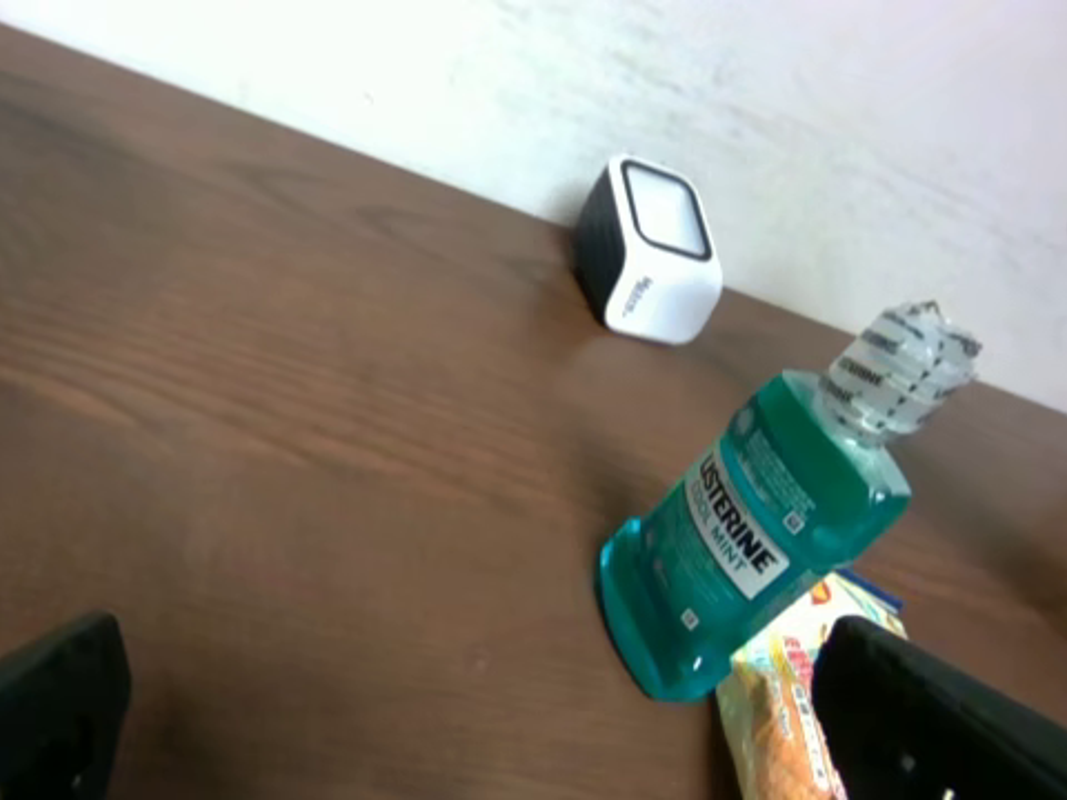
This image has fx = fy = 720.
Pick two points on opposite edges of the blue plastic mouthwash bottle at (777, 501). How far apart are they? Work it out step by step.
Physical size ≈ 17.7 cm
Opposite edges: (618, 649), (960, 332)
Size in pixels = √((960 − 618)² + (649 − 332)²) = 466 px
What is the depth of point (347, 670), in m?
0.26
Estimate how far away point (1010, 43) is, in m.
0.56
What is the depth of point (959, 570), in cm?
47.9
